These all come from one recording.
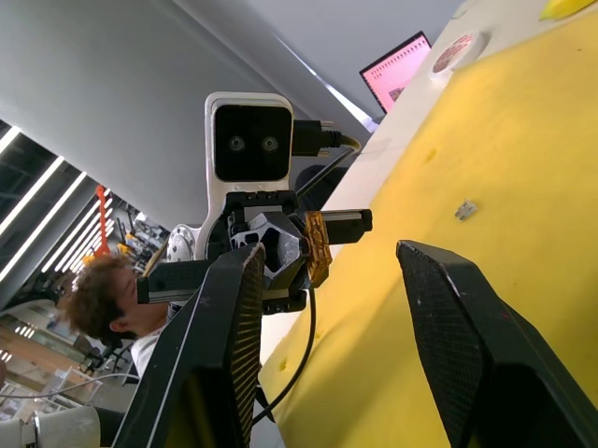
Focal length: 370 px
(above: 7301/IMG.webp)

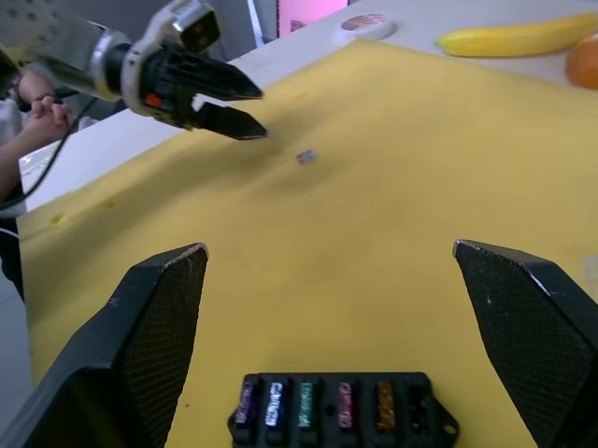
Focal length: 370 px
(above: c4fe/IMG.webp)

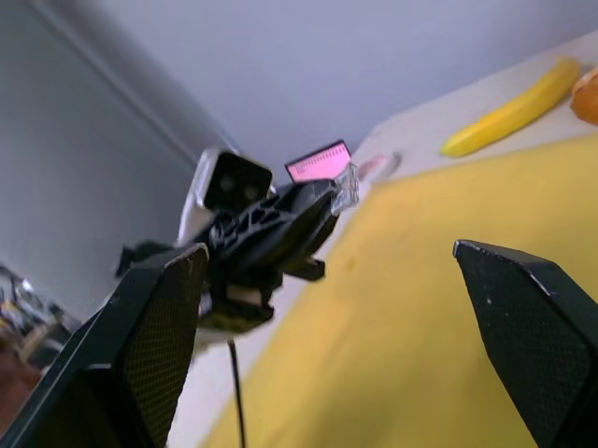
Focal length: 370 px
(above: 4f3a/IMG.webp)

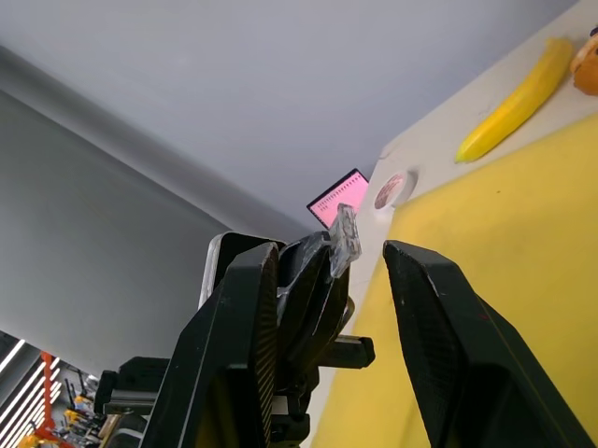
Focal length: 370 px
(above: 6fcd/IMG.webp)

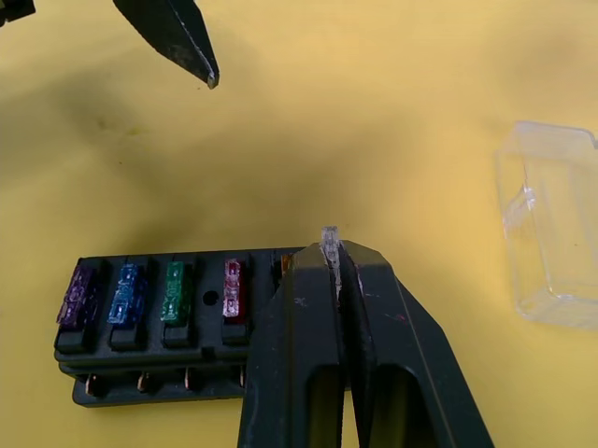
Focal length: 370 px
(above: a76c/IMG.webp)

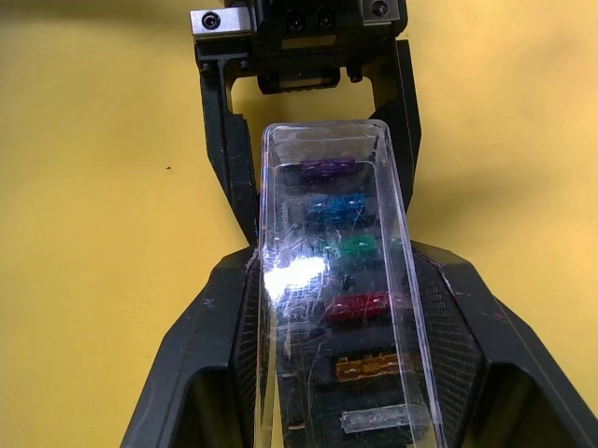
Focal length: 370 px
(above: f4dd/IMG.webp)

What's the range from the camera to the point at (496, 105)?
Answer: approx. 0.180 meters
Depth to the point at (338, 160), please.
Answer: approx. 0.107 meters
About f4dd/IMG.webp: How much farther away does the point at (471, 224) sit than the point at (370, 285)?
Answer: approx. 0.062 meters
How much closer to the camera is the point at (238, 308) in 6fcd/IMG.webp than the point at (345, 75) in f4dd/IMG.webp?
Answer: 0.109 meters
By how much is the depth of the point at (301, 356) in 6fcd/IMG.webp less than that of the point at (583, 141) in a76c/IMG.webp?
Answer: 0.086 meters
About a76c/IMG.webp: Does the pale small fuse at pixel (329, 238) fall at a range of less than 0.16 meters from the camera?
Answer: yes
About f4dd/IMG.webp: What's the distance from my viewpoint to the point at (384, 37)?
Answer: approx. 0.130 meters
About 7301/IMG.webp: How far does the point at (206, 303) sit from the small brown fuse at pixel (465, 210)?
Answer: approx. 0.309 meters
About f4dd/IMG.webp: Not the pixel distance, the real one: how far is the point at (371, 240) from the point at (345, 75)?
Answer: approx. 0.110 meters
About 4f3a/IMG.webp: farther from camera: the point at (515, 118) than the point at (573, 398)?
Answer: yes
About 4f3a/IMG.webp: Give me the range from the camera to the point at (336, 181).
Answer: approx. 0.132 meters
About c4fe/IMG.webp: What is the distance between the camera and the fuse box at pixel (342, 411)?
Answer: approx. 0.161 meters
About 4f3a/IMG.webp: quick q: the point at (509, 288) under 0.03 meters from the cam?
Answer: no
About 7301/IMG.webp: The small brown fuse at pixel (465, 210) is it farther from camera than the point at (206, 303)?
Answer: yes
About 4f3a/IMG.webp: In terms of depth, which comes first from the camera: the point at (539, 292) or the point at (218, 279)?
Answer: the point at (539, 292)
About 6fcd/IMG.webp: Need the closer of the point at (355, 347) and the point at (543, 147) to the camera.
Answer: the point at (355, 347)
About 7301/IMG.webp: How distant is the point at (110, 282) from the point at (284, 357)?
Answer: approx. 0.626 meters
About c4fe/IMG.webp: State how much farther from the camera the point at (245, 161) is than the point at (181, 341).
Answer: approx. 0.290 meters
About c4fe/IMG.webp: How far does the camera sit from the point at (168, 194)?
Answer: approx. 0.360 meters
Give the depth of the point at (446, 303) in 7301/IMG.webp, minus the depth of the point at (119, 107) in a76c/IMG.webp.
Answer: -0.131 meters
